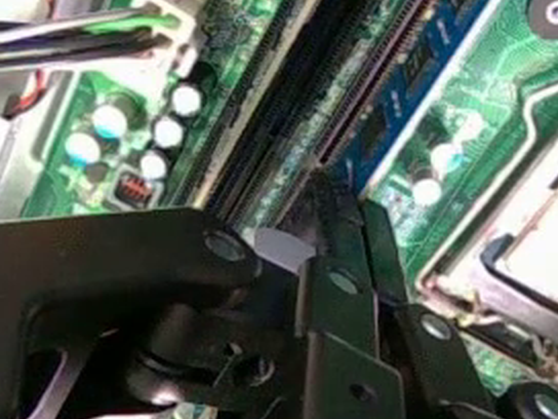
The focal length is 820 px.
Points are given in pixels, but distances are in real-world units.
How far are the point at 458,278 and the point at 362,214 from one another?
4.4 centimetres

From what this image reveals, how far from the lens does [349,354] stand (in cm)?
10.2

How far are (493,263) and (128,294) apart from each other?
0.363 feet

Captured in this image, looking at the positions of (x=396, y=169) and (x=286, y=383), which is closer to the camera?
(x=286, y=383)

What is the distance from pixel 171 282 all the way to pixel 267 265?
0.030 metres

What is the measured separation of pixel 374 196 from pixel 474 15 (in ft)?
0.152

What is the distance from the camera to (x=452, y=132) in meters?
0.180

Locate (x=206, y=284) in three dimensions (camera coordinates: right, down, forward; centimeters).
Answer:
(-1.0, 1.0, 11.2)

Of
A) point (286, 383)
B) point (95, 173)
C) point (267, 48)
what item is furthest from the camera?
point (95, 173)

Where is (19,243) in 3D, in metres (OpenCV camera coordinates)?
(-0.031, 0.004, 0.098)

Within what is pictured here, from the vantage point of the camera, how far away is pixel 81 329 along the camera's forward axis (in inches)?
3.98

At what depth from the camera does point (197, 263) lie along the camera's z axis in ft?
0.374

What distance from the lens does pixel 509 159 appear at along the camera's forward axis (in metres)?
0.180

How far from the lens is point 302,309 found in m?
0.118

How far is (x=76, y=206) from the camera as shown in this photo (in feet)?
0.655

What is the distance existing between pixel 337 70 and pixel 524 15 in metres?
0.039

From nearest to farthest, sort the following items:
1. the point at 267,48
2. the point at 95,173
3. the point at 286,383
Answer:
the point at 286,383 < the point at 267,48 < the point at 95,173

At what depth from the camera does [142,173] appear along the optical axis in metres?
0.183

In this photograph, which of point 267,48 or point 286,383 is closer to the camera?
point 286,383

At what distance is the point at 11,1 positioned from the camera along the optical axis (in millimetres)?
189

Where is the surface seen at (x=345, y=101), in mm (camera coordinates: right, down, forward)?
(14, -23, 178)

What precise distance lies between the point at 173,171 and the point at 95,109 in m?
0.022
